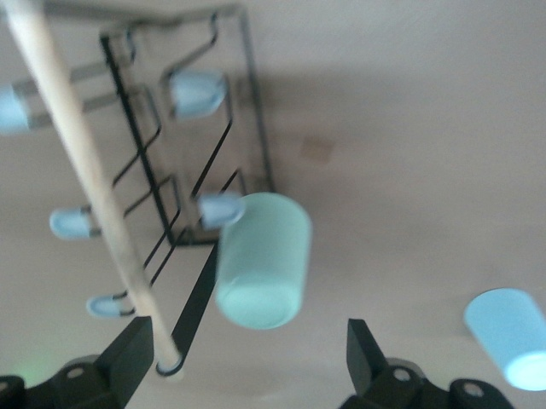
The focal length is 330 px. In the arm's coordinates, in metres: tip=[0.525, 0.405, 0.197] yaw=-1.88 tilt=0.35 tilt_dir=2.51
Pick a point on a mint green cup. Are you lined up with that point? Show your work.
Mint green cup: pixel (263, 260)
Going straight down, the gripper lands at: (270, 243)
Gap right in the picture ≈ -0.003 m
Gap up in the picture ≈ -0.006 m
Picture right, in the arm's axes = (cos(yaw), sin(yaw)) = (cos(-1.88), sin(-1.88)) = (-0.304, -0.953)
Picture up, in the arm's axes = (-sin(yaw), cos(yaw)) = (0.953, -0.304)
Move = gap right × picture right + gap up × picture up = -0.003 × (-0.304, -0.953) + (-0.006) × (0.953, -0.304) = (-0.005, 0.005) m
Target = tip + move = (0.525, 0.405) + (-0.005, 0.005) = (0.520, 0.410) m
Length of the move = √((-0.005)² + 0.005²) = 0.007 m
Lined up (within 0.02 m)? 0.007 < 0.02, so yes
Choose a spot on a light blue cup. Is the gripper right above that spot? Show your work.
Light blue cup: pixel (510, 336)
Going straight down, the gripper lands at: (270, 243)
Gap right in the picture ≈ 0.239 m
Gap up in the picture ≈ -0.143 m
Picture right, in the arm's axes = (cos(yaw), sin(yaw)) = (cos(-1.88), sin(-1.88)) = (-0.304, -0.953)
Picture up, in the arm's axes = (-sin(yaw), cos(yaw)) = (0.953, -0.304)
Move = gap right × picture right + gap up × picture up = 0.239 × (-0.304, -0.953) + (-0.143) × (0.953, -0.304) = (-0.209, -0.184) m
Target = tip + move = (0.525, 0.405) + (-0.209, -0.184) = (0.316, 0.221) m
Length of the move = √((-0.209)² + (-0.184)²) = 0.278 m
Lined up (within 0.02 m)? 0.278 ≥ 0.02, so no
